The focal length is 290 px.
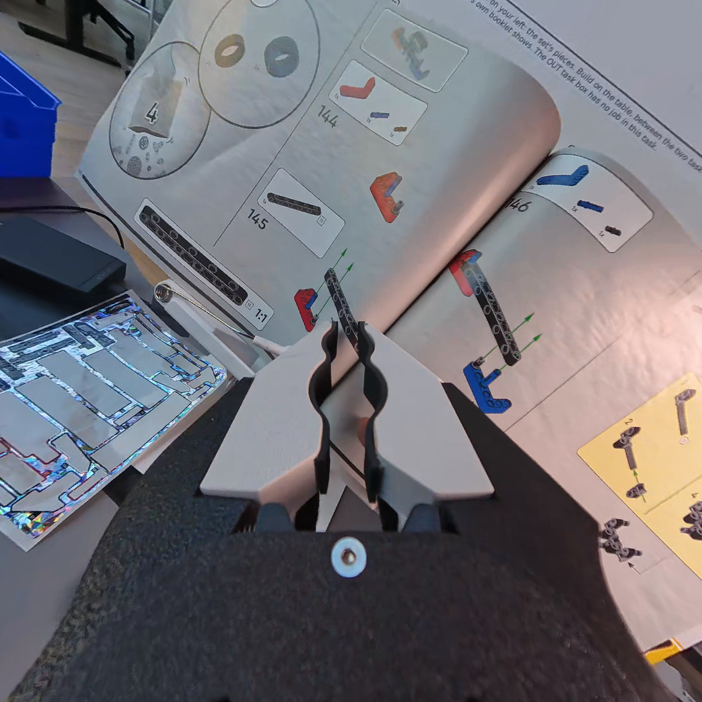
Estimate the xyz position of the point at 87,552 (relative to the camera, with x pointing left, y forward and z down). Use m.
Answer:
(0.189, 0.211, 0.144)

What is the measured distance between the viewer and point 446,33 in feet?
0.449

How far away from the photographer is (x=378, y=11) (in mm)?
147

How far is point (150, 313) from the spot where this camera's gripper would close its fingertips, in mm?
312

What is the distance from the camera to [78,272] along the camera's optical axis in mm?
311

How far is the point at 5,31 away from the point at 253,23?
10.372 ft

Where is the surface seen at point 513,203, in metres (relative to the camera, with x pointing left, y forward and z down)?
(-0.079, 0.143, -0.071)

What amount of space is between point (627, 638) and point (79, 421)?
1.136 ft

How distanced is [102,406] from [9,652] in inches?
6.32

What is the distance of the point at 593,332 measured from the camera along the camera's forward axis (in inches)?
5.50

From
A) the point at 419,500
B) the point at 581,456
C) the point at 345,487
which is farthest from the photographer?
the point at 345,487

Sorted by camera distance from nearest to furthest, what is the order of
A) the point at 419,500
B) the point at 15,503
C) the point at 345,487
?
1. the point at 419,500
2. the point at 15,503
3. the point at 345,487

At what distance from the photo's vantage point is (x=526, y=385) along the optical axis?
14.6 centimetres

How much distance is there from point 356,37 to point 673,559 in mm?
333

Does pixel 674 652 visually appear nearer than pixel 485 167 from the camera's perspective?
No

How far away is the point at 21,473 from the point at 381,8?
0.373m

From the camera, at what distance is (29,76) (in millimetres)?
351

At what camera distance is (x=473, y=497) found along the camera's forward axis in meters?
0.063

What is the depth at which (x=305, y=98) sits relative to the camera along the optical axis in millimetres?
159

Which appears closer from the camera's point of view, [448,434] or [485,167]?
[448,434]

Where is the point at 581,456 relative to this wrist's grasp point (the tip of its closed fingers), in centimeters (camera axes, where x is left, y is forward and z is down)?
(-12.6, 0.8, 7.2)

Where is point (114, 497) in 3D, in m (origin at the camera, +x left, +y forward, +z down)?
(0.190, 0.237, 0.118)

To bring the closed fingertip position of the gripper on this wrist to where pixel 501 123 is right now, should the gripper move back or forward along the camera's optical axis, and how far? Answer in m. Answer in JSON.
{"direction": "back", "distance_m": 0.021}

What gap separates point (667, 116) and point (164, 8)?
534.3 centimetres

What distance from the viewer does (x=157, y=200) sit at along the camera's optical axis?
18.6cm

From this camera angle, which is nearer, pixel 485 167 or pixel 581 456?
pixel 485 167

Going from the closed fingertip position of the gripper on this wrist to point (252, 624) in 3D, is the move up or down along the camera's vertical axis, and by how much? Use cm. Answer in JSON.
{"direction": "down", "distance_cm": 5.4}
